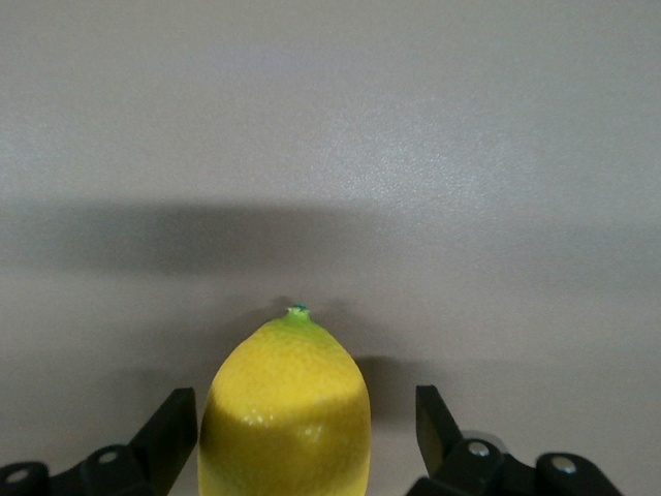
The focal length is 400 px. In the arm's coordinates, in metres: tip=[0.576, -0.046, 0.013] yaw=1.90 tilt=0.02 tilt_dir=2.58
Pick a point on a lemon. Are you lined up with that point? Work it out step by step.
Lemon: pixel (285, 421)
Spot straight below the gripper: (306, 395)
Gap right in the picture ≈ -0.005 m
Gap up in the picture ≈ 0.011 m (measured in the arm's xy plane; from this camera angle, the point appears below the landing spot)
Picture right, in the arm's axes = (cos(yaw), sin(yaw)) = (cos(1.90), sin(1.90)) = (-0.323, 0.946)
Picture up, in the arm's axes = (-sin(yaw), cos(yaw)) = (-0.946, -0.323)
Move = gap right * picture right + gap up * picture up = -0.005 * (-0.323, 0.946) + 0.011 * (-0.946, -0.323) = (-0.009, -0.008) m
Goal = tip + move = (0.576, -0.046) + (-0.009, -0.008) = (0.567, -0.054) m
Distance to move = sqrt((-0.009)^2 + (-0.008)^2) = 0.012 m
Lined up (within 0.02 m)? 0.012 < 0.02, so yes
